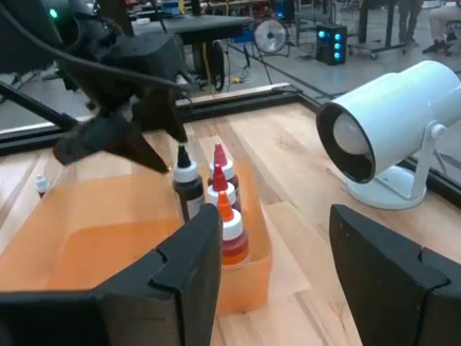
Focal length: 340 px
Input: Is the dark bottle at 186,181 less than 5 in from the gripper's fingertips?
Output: No.
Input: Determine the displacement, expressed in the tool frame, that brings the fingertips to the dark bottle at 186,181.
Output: 3.0 in left / 4.0 in down / 9.9 in forward.
